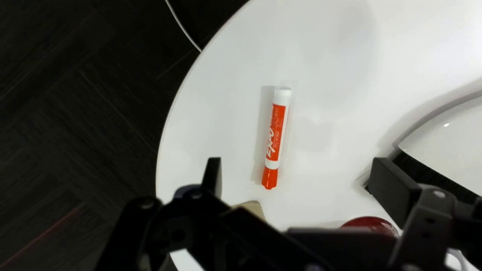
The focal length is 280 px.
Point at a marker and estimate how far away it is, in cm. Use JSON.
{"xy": [281, 99], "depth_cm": 28.7}
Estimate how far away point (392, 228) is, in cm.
35.0
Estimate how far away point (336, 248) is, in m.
0.09
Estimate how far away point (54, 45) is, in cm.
96.3
